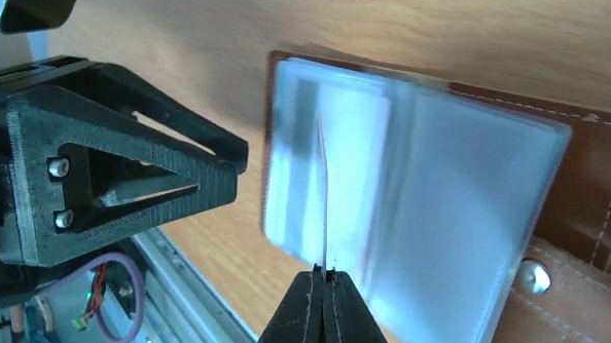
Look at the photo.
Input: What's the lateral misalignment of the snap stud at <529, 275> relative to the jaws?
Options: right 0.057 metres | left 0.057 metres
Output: right 0.057 metres
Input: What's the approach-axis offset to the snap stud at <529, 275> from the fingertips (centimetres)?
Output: 1.4 centimetres
